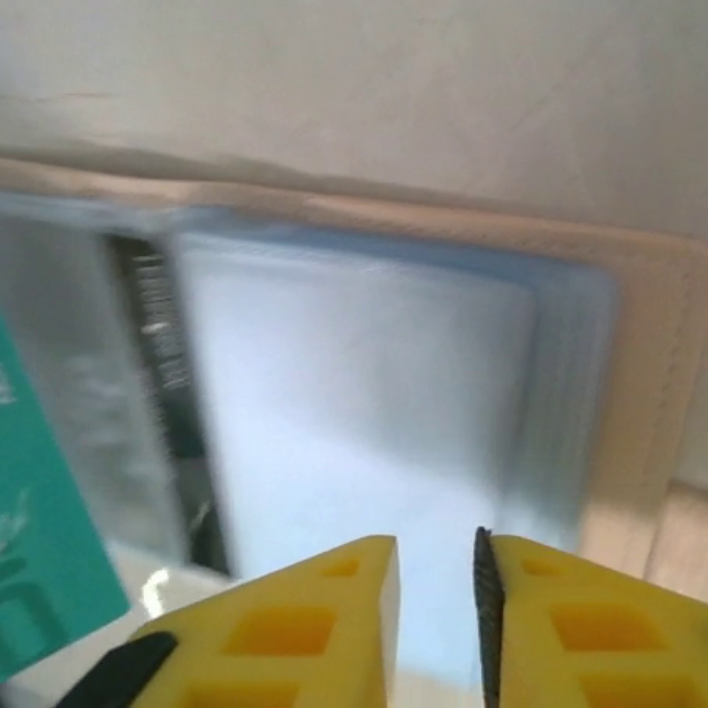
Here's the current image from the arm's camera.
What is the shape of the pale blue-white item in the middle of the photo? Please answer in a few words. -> Roughly rectangular and flat
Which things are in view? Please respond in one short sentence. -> A yellow gripper, a teal flat item, a dark strip with pale lettering, and a pale blue-white item with a tan border are in view.
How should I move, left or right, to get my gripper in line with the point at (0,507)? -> Left
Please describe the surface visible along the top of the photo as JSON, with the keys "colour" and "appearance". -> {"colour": "greyish beige", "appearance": "mostly plain, with faint marks"}
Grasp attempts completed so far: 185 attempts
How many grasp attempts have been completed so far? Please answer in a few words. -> 185 attempts
